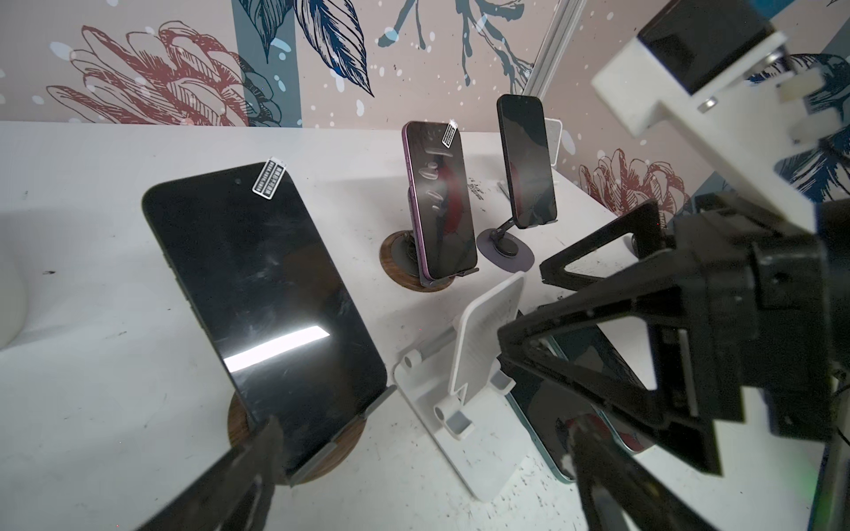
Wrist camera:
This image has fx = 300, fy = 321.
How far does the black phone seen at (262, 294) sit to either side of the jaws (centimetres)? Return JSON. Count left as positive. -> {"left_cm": 8.3}
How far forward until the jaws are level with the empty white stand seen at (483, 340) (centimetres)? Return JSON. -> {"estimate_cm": 8.7}
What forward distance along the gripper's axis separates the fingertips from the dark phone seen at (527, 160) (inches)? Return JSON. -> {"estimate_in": 12.1}
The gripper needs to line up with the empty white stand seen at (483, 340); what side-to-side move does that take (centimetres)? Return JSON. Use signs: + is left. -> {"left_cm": -4.0}
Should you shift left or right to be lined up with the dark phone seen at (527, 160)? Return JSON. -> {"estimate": "right"}
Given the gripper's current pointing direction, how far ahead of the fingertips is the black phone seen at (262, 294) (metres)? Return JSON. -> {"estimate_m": 0.072}
